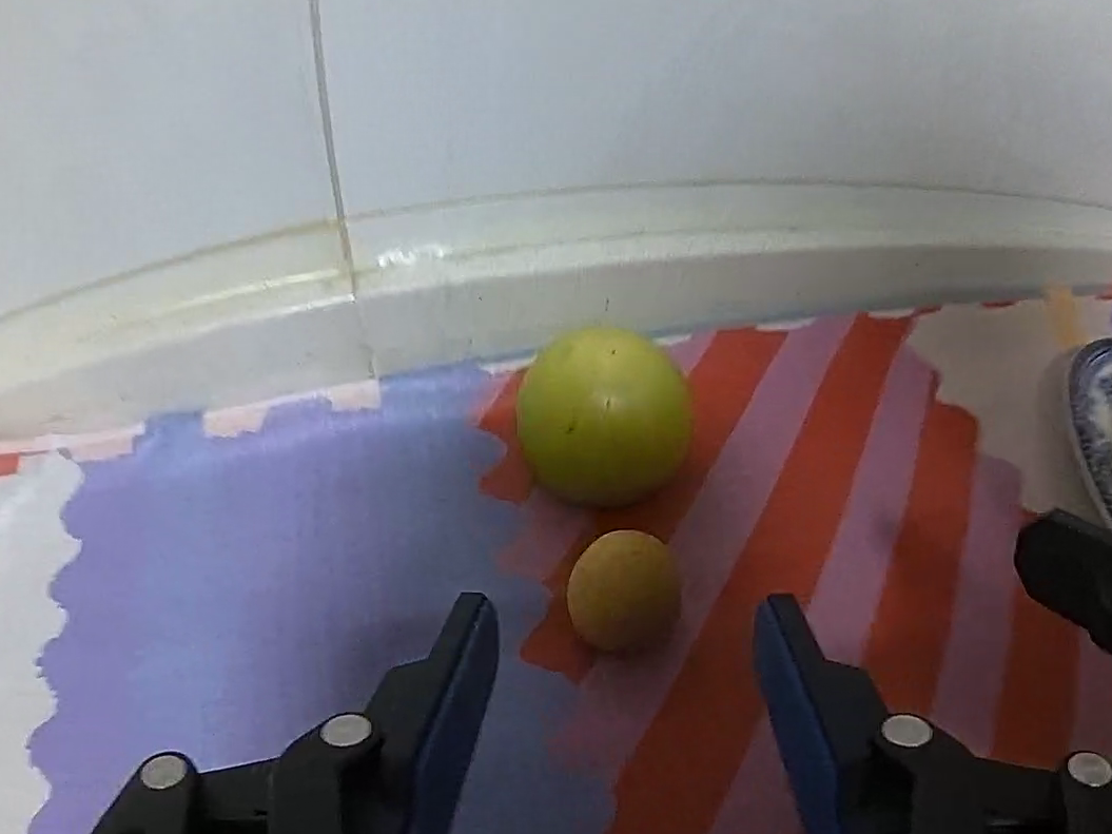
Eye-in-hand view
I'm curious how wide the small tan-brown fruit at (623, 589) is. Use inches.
1.1 in
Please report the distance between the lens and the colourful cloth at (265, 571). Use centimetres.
15.6 cm
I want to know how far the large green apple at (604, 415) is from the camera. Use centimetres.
16.1 cm
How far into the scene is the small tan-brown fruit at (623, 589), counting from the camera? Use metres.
0.142 m
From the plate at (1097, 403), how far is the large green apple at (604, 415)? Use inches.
8.5 in
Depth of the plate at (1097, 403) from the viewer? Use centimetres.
22.3 cm
